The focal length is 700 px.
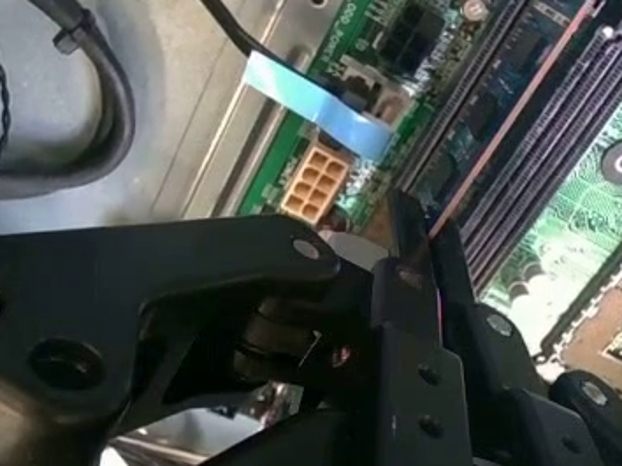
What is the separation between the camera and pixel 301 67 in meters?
0.174

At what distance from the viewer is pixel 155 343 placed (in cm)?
9.2

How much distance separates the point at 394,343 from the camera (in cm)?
9.7

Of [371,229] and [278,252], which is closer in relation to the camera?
[278,252]

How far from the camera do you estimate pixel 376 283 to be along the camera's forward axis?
118mm

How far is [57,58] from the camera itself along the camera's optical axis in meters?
0.187

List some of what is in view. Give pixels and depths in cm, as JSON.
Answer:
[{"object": "ram", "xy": [513, 102], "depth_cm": 15.9}]

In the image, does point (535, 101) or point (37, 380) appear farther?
point (535, 101)

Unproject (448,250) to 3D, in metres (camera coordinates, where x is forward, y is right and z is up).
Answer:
(0.141, 0.029, -0.004)

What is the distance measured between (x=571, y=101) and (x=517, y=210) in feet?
0.098

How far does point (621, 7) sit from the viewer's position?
14.6 cm

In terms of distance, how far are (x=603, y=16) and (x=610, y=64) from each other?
11 millimetres

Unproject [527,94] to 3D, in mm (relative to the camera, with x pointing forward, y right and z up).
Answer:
(157, 50, 32)

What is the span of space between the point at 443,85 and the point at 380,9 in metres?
0.022

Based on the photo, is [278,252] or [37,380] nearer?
[37,380]

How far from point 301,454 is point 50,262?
37 mm

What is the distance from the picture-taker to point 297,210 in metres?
0.171

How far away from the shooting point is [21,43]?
0.185m
